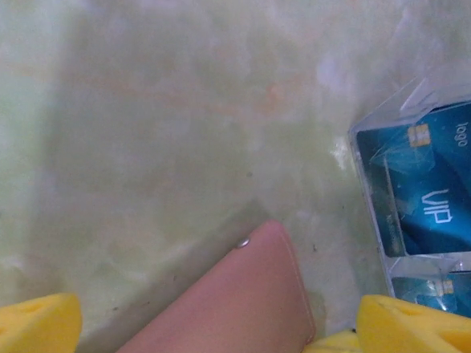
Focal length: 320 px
(1) The credit cards at (432, 200), left or right of the fingertips, and how much?
Solution: Right 0.116 m.
(2) tcp to the credit cards at (432, 200) along the approach axis, how far
Solution: About 0.080 m.
